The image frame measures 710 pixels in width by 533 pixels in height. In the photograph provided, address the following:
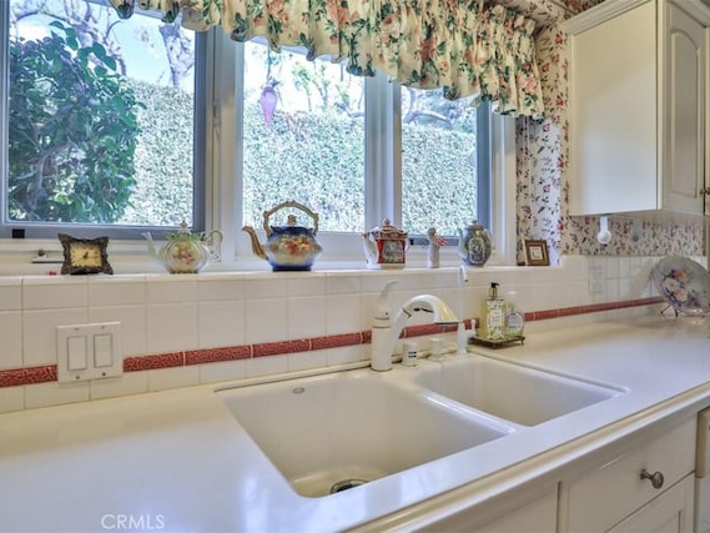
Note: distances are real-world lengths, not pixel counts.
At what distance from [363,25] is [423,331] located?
948 millimetres

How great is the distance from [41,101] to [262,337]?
803 millimetres

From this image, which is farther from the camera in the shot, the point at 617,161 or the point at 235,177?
the point at 617,161

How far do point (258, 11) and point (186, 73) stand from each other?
29 cm

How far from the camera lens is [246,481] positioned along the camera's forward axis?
1.73 feet

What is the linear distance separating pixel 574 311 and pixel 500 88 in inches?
37.9

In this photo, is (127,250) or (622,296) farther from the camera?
(622,296)

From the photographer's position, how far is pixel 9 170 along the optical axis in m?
0.96

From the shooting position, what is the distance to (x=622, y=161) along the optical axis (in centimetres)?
155

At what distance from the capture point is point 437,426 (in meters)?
0.84

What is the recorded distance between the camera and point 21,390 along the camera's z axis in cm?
75

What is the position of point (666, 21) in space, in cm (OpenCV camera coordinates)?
(113, -88, 144)

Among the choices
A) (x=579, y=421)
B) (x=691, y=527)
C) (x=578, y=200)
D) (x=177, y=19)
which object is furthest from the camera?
(x=578, y=200)

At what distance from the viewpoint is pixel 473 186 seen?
5.84 ft

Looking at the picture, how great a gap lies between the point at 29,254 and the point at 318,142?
88 cm

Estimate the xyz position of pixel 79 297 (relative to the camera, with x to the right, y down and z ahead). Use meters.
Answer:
(-0.55, 0.06, 0.79)

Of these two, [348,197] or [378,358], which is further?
[348,197]

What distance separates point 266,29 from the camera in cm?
105

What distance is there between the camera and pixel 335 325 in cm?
108

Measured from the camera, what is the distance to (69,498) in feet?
1.61

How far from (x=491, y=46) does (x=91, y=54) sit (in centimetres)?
134

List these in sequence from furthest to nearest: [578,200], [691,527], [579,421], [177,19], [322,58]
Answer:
[578,200] > [322,58] > [177,19] > [691,527] > [579,421]

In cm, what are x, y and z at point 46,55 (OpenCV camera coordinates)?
(-77, -53, 99)
